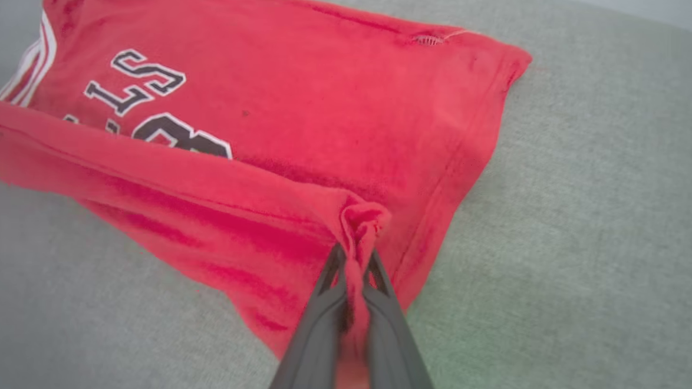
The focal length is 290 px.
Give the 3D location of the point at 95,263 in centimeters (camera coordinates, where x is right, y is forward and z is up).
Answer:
(-16.5, 19.0, -4.6)

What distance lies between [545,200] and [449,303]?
3.13 inches

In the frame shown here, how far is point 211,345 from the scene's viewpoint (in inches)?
6.38

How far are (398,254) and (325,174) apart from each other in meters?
0.064

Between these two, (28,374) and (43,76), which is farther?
(43,76)

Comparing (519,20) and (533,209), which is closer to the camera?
(533,209)

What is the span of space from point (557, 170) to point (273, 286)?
17.3 centimetres

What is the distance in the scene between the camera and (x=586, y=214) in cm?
15.6

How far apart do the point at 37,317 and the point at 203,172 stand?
6.98 inches

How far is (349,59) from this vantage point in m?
0.207

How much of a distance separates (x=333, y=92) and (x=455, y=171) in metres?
0.096

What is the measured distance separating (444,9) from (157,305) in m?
0.292

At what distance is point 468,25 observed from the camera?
219 mm

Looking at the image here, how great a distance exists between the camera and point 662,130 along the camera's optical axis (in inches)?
6.74

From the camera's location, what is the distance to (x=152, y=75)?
22.3cm

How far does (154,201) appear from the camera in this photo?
0.539ft

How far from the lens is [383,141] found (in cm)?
17.9

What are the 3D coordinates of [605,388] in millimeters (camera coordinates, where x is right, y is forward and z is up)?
(124, 130, -93)

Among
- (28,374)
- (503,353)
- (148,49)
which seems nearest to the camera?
(503,353)

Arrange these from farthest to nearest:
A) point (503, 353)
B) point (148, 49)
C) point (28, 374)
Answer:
point (148, 49), point (28, 374), point (503, 353)

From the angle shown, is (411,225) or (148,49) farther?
(148,49)

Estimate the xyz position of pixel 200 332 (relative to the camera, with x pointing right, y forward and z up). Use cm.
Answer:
(-8.3, 16.5, -7.9)

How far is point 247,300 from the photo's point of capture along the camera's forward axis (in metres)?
0.152
